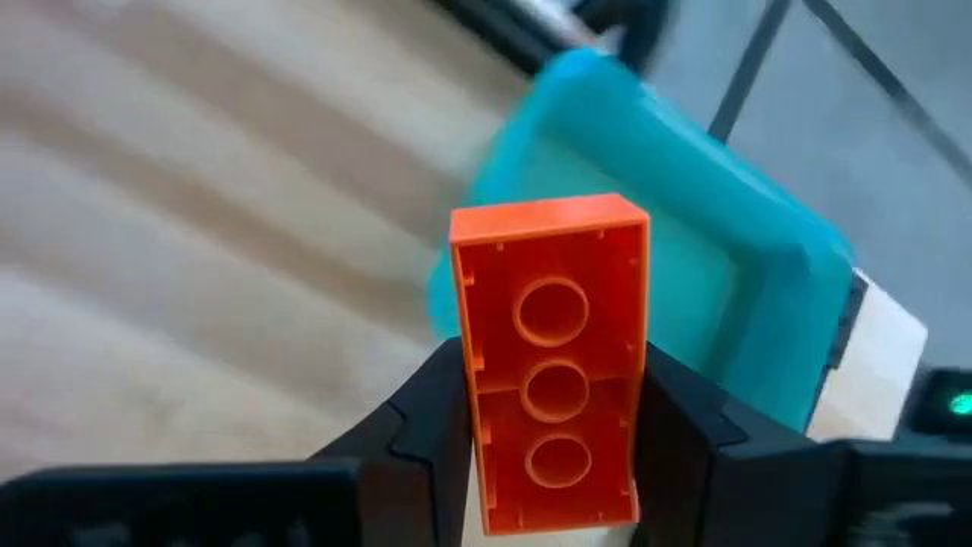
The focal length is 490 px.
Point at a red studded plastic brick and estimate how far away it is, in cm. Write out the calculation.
Location: (552, 252)
Edges: (466, 372), (643, 356)
Apparent span = sqrt((643 - 466)**2 + (372 - 356)**2) = 178 px
True span ~ 3.1 cm
Depth = focal length * true span / apparent span = 490 * 3.1 / 178 = 8.5 cm
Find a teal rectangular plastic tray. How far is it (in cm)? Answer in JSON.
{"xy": [751, 259], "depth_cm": 29.1}
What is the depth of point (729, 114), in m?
1.45
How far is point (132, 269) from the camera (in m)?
0.19
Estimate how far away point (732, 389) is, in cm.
27.6
